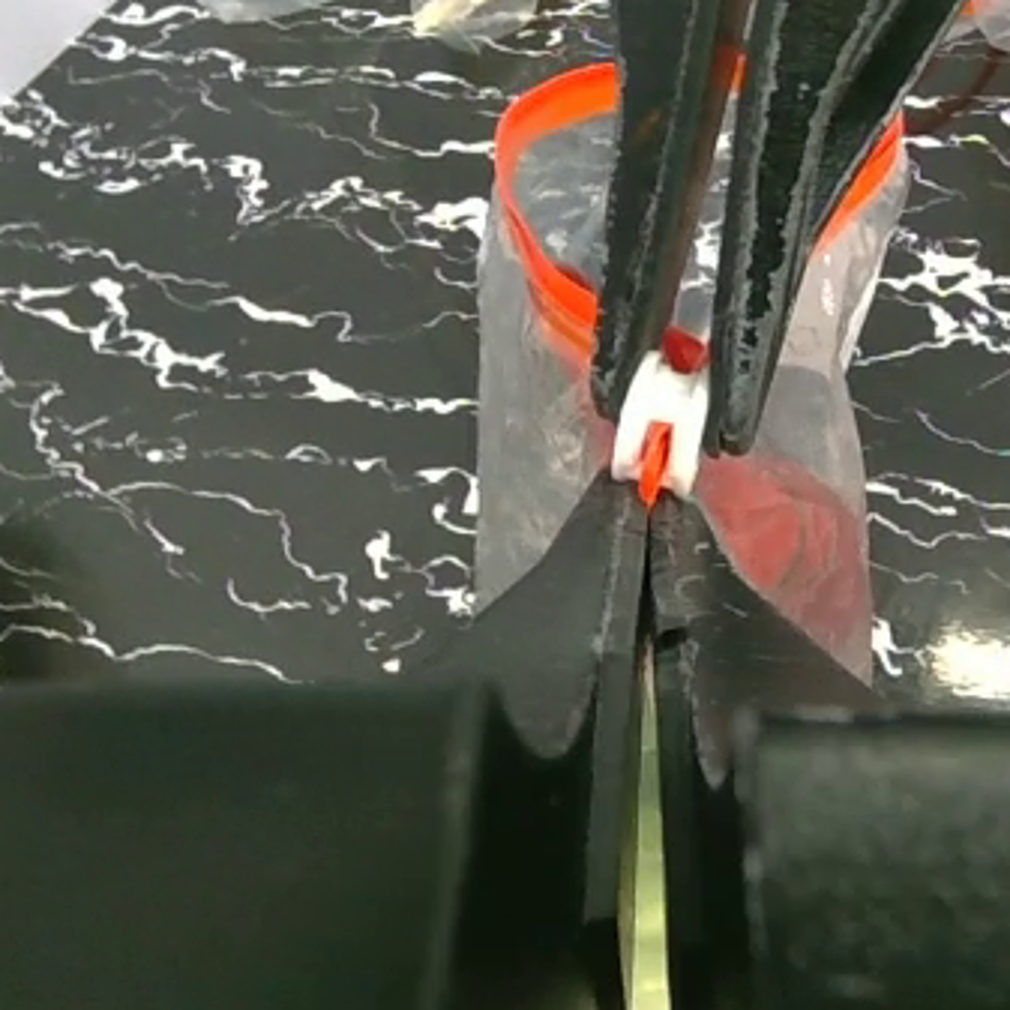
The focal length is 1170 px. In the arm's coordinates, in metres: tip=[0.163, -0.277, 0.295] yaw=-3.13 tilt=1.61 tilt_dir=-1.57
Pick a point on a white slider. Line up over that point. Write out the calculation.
White slider: at (663, 418)
Going straight down, the gripper lands at: (651, 513)
Gap right in the picture ≈ 0.005 m
Gap up in the picture ≈ -0.001 m
Picture right, in the arm's axes = (cos(yaw), sin(yaw)) = (cos(-3.13), sin(-3.13)) = (-1.000, -0.012)
Picture up, in the arm's axes = (-sin(yaw), cos(yaw)) = (0.012, -1.000)
Move = gap right × picture right + gap up × picture up = 0.005 × (-1.000, -0.012) + (-0.001) × (0.012, -1.000) = (-0.005, 0.001) m
Goal = tip + move = (0.163, -0.277) + (-0.005, 0.001) = (0.158, -0.276) m
Distance to move = √((-0.005)² + 0.001²) = 0.005 m
Lined up before the move (within 0.02 m)? 0.005 < 0.02, so yes
